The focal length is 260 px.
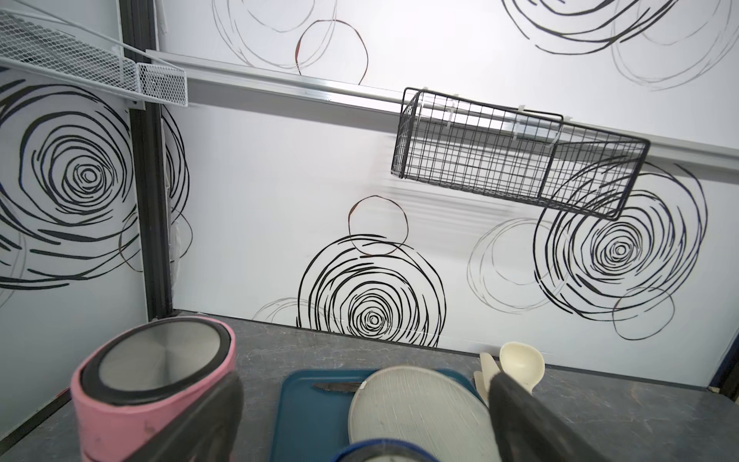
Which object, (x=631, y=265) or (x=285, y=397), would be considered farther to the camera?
(x=631, y=265)

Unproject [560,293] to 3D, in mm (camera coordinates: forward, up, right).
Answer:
(532, -116, 399)

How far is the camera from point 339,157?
483 millimetres

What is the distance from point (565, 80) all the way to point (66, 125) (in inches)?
29.25

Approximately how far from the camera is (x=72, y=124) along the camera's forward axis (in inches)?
13.68

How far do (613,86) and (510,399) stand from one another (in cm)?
58.2

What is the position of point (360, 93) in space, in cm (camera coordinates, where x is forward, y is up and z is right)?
(41.0, 20.8, -1.1)

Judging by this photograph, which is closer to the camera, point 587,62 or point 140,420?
point 140,420

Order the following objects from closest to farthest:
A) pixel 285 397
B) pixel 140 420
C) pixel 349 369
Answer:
1. pixel 140 420
2. pixel 285 397
3. pixel 349 369

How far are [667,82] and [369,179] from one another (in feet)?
1.70

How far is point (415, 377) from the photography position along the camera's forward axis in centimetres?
41.1

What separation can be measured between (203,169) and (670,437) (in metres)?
0.90

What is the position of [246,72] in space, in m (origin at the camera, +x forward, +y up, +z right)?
(0.409, 0.239, -0.192)

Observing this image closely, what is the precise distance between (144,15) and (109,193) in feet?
0.87

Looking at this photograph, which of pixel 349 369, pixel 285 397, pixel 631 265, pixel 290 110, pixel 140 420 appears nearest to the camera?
pixel 140 420

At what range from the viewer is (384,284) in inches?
21.25

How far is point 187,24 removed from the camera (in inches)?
16.68

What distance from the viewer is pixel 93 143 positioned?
37.6 centimetres

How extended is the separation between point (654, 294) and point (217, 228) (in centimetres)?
89.4

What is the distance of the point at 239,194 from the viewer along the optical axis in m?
0.50

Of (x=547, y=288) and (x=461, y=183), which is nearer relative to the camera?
(x=461, y=183)

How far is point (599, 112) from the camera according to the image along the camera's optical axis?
442 millimetres

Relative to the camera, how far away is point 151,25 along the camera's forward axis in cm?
40.6
